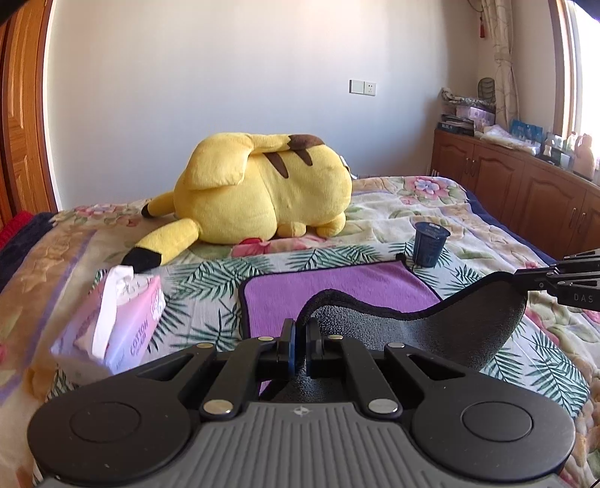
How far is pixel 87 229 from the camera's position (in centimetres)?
51.9

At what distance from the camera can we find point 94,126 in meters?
1.078

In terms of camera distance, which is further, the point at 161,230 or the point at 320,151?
the point at 320,151

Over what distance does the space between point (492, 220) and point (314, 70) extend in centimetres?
117.5

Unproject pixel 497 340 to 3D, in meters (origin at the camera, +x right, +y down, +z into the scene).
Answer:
(0.167, 0.069, 0.191)

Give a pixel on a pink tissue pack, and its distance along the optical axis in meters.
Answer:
(124, 319), 0.238 meters

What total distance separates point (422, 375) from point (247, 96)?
152.0 cm

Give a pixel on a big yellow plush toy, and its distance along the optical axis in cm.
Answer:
(262,187), 52.2 cm

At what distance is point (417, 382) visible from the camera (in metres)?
0.068

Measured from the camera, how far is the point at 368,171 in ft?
5.375

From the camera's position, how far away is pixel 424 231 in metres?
0.441

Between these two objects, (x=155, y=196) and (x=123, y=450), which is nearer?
(x=123, y=450)

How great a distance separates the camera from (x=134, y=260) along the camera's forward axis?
0.390 metres

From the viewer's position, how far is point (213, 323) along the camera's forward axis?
321 millimetres

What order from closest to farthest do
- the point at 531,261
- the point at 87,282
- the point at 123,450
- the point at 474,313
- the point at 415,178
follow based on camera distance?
the point at 123,450 < the point at 474,313 < the point at 87,282 < the point at 531,261 < the point at 415,178

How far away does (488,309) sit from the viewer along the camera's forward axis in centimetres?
20.7

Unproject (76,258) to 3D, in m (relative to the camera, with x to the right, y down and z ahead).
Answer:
(-0.453, -0.004, 0.420)

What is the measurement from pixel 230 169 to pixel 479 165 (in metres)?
1.443

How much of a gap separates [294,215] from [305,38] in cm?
124.9

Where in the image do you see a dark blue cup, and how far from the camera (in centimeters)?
[429,244], 43.7 centimeters
